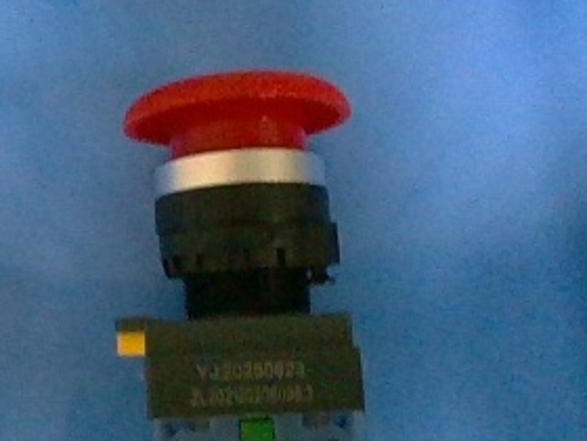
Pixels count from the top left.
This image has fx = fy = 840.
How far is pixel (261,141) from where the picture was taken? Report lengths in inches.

Its depth is about 5.6 inches.

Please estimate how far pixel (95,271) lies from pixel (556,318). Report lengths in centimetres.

I'd say 8.9 centimetres.

